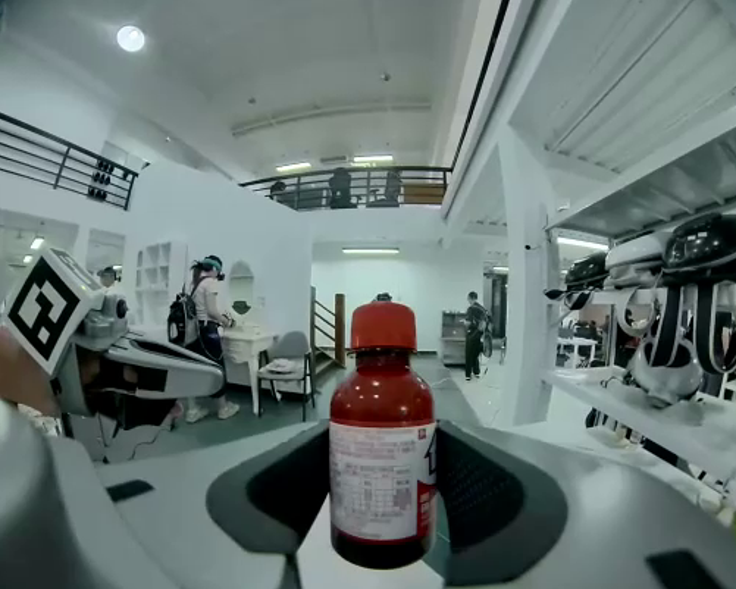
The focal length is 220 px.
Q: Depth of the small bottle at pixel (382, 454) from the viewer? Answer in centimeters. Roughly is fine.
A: 7cm
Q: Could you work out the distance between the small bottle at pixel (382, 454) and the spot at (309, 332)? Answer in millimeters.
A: 2481mm
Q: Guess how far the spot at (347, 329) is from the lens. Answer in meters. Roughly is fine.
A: 4.70m
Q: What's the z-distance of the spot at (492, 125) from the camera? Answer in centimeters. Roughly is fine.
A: 142cm
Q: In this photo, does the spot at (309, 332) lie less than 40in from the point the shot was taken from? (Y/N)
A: N
